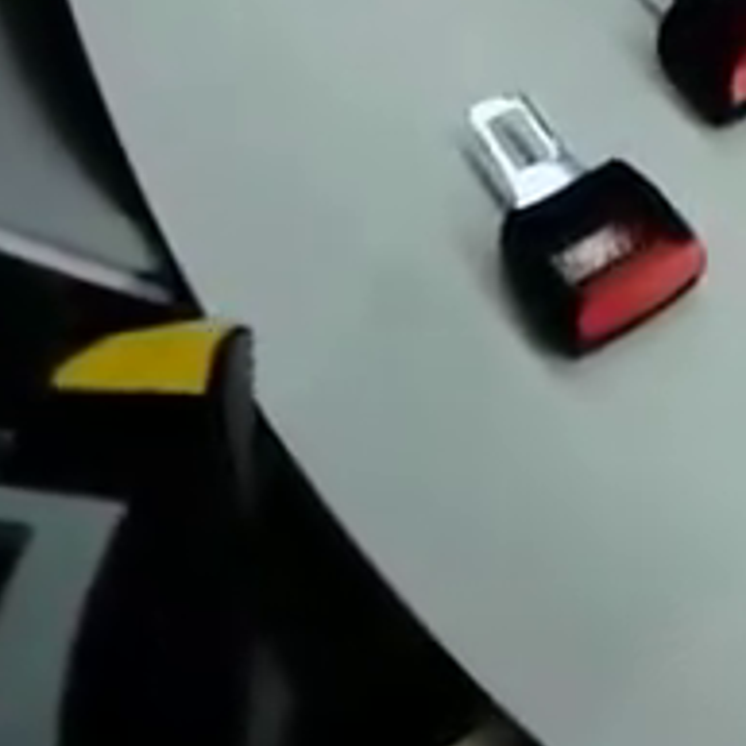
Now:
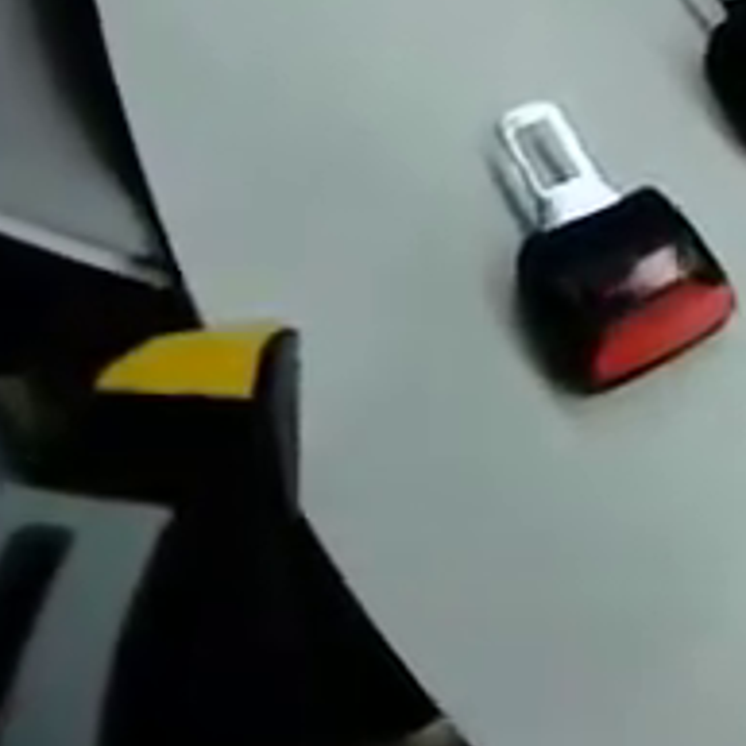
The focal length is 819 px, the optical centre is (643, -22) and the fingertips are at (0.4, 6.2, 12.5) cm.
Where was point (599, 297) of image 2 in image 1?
[578, 264]
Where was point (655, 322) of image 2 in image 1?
[632, 283]
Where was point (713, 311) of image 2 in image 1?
[686, 269]
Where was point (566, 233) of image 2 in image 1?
[542, 208]
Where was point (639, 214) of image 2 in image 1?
[609, 184]
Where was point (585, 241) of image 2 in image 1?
[561, 214]
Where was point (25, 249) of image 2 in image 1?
[32, 268]
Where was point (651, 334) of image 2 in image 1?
[629, 294]
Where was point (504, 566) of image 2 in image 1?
[513, 526]
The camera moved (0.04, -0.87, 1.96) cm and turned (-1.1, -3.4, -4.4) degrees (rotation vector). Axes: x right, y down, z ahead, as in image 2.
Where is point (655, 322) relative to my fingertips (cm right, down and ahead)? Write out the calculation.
In image 1: (632, 283)
Lens distortion: too large to triangulate
Depth ≈ 20.2 cm
Right of the camera ≈ 0.3 cm
Down from the camera ≈ 9.1 cm
From the fingertips = (right, down, depth) - fingertips = (0.3, 9.1, 20.2) - (0.4, 6.2, 12.5) = (-0.1, 2.9, 7.7) cm
Between the fingers? no
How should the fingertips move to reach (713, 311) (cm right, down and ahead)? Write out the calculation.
In image 1: (686, 269)
Lens distortion: too large to triangulate
Depth ≈ 21.1 cm
Right of the camera ≈ 1.9 cm
Down from the camera ≈ 9.1 cm
From the fingertips = (right, down, depth) - fingertips = (1.9, 9.1, 21.1) - (0.4, 6.2, 12.5) = (1.5, 2.9, 8.6) cm
Between the fingers? no
